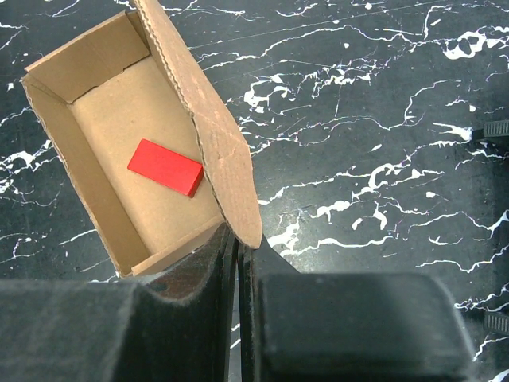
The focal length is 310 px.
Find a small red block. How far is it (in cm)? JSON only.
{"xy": [165, 167], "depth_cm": 25.3}
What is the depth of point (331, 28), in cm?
29.4
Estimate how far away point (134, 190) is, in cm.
26.2
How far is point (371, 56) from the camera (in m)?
0.288
